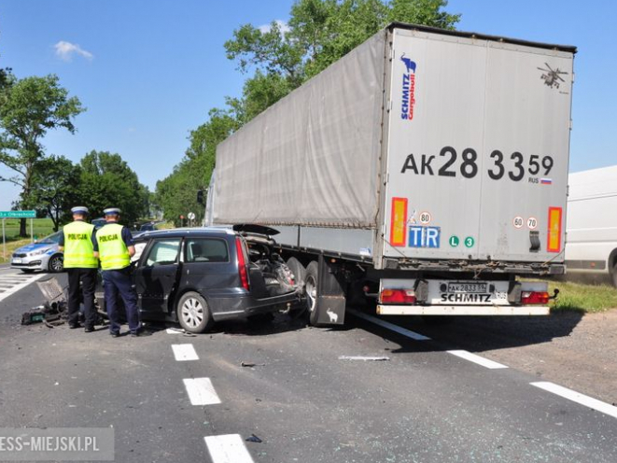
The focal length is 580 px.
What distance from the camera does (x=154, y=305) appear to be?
8274mm

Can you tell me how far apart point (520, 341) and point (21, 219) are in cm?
5569

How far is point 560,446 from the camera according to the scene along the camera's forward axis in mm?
4065

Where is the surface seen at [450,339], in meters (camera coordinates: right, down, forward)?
(1.95, 1.48, 8.00)

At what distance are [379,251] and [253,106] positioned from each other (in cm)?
3698

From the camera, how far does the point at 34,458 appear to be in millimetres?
3796

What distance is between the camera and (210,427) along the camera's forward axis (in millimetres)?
4391

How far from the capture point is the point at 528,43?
683cm

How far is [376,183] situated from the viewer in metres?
6.59

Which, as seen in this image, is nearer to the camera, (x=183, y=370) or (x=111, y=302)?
(x=183, y=370)

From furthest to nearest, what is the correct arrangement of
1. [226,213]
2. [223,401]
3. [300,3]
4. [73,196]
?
[73,196] > [300,3] > [226,213] > [223,401]

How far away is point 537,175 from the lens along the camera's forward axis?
22.8 ft

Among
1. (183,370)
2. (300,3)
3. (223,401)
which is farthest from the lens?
(300,3)

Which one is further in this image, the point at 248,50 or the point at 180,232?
the point at 248,50

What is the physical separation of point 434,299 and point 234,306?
2.63 m

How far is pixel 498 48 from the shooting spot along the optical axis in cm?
670

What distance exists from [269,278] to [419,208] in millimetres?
2723

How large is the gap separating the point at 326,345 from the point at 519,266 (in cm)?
258

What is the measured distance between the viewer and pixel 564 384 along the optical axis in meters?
5.79

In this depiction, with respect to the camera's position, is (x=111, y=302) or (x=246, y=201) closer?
(x=111, y=302)

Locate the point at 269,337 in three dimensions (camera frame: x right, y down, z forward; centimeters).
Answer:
(-54, 147, 806)

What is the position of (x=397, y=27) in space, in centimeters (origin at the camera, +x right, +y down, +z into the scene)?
(98, -224, 638)

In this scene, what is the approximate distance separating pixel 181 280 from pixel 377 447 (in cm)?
469
